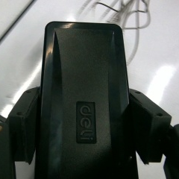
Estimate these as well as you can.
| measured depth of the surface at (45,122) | 7.4 cm. |
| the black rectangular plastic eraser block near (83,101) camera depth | 7.9 cm. |
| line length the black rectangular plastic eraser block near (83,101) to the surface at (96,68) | 1.9 cm. |
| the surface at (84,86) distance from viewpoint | 8.1 cm. |
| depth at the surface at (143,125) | 7.3 cm. |
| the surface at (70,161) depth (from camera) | 7.0 cm. |
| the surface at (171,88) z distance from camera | 13.2 cm. |
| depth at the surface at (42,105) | 7.6 cm. |
